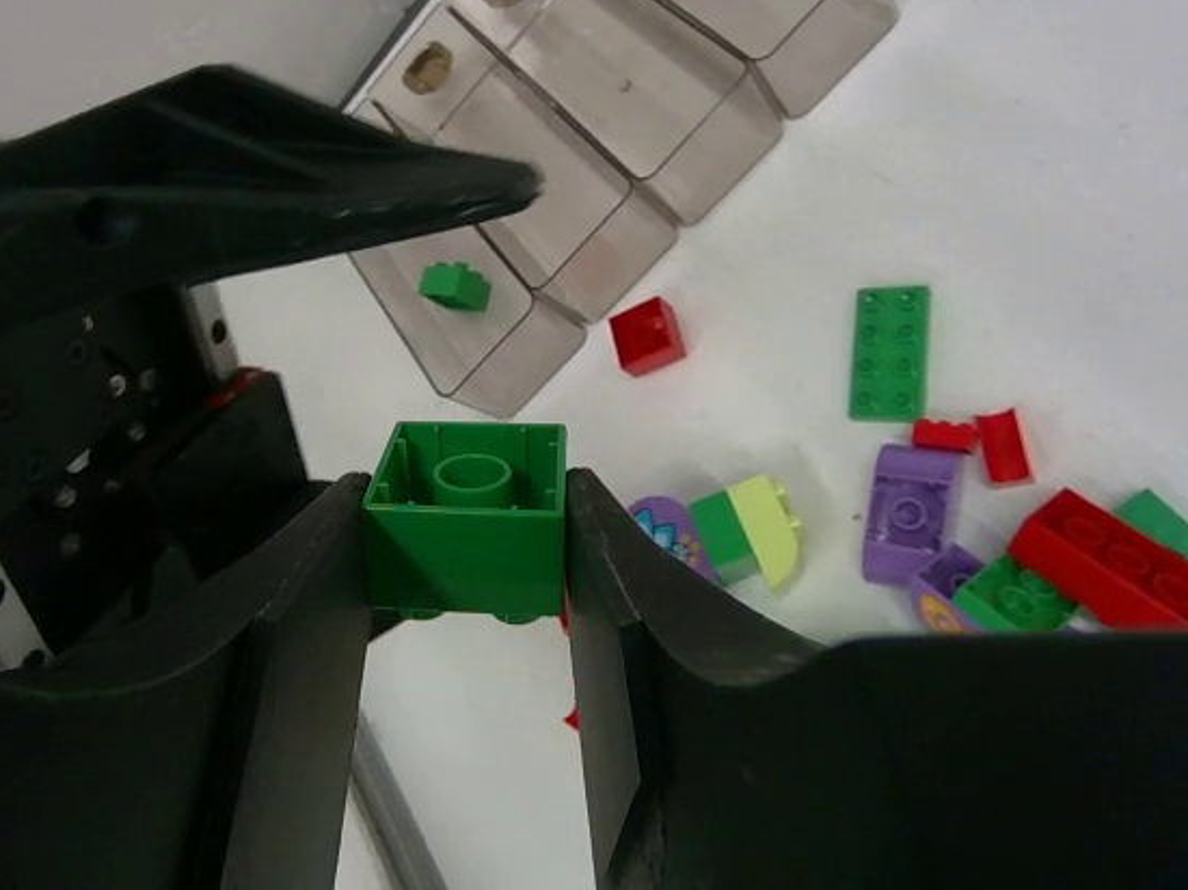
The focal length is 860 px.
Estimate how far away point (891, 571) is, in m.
0.355
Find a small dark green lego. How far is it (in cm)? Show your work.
Position in the image: (888, 344)
Endpoints: (886, 419), (892, 287)
Size in the image = sqrt((892 - 886)**2 + (419 - 287)**2) = 132 px
Actual size ~ 6.3 cm
Distance = focal length * actual size / size in the image = 860 * 6.3 / 132 = 41.0 cm
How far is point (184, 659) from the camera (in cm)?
7.1
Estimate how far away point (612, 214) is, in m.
0.435
